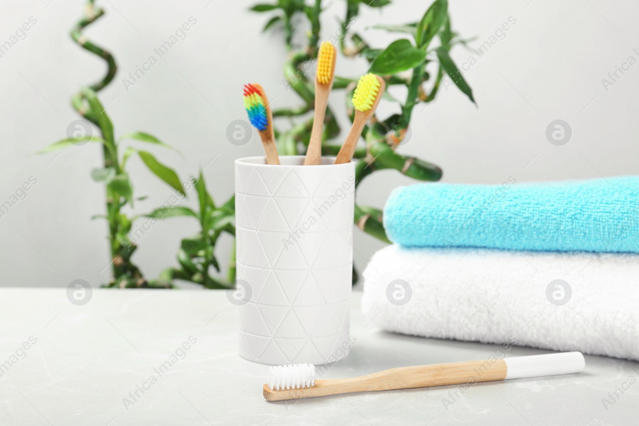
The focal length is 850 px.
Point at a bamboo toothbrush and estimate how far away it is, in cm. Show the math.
Position in the image: (418, 375)
Opposite edges: (265, 387), (584, 362)
Size in the image = √((584 - 265)² + (387 - 362)²) = 320 px
Real size ≈ 17.7 cm
Distance = focal length × real size / size in the image = 850 × 17.7 / 320 = 47.0 cm
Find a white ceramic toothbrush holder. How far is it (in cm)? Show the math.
Position in the image: (294, 259)
Opposite edges: (294, 156), (294, 363)
Size in the image = 363 - 156 = 207 px
Real size ≈ 11.9 cm
Distance = focal length × real size / size in the image = 850 × 11.9 / 207 = 48.9 cm
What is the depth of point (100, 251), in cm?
88.8
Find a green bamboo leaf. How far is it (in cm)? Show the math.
Position in the image: (70, 143)
Opposite edges: (36, 153), (102, 138)
Size in the image = √((102 - 36)² + (153 - 138)²) = 68 px
Real size ≈ 6.0 cm
Distance = focal length × real size / size in the image = 850 × 6.0 / 68 = 75.0 cm
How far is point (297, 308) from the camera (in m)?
0.486
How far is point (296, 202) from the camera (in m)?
0.478
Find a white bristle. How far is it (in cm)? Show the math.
Position in the image: (291, 377)
Opposite edges: (268, 379), (314, 374)
Size in the image = √((314 - 268)² + (379 - 374)²) = 46 px
Real size ≈ 2.5 cm
Distance = focal length × real size / size in the image = 850 × 2.5 / 46 = 46.2 cm
